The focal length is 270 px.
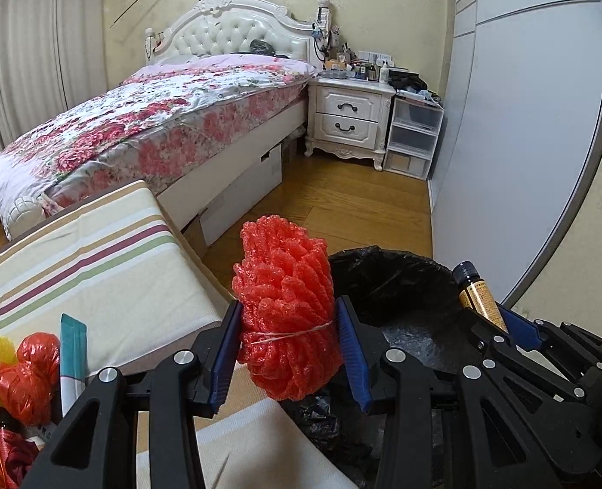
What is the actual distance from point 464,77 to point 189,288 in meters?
1.41

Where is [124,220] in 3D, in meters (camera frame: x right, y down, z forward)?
(-0.189, -0.026, 0.237)

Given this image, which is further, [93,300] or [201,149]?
[201,149]

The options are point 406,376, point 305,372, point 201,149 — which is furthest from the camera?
point 201,149

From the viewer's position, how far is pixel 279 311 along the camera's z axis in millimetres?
95

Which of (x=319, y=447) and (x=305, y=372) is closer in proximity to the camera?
(x=305, y=372)

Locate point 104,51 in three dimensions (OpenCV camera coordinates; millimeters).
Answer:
(-2174, -2178, 1703)

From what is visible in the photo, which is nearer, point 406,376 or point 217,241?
point 406,376

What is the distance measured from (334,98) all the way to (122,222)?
61.03 inches

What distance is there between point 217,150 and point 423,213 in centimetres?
109.9

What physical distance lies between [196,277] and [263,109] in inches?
43.26

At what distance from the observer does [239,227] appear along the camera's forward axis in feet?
3.98

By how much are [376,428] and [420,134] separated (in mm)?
1661

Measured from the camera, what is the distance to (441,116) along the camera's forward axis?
4.344 feet

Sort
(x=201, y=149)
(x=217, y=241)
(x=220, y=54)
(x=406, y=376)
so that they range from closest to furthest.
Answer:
1. (x=406, y=376)
2. (x=201, y=149)
3. (x=217, y=241)
4. (x=220, y=54)

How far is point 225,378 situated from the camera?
0.252 ft

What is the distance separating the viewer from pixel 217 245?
3.687ft

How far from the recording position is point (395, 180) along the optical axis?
5.267ft

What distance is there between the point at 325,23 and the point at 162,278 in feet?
6.60

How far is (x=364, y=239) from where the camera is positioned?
1.18 meters

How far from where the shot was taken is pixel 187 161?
0.75 metres

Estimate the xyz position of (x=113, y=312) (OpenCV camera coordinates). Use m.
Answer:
(-0.141, 0.052, 0.158)

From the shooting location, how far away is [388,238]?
3.913 feet
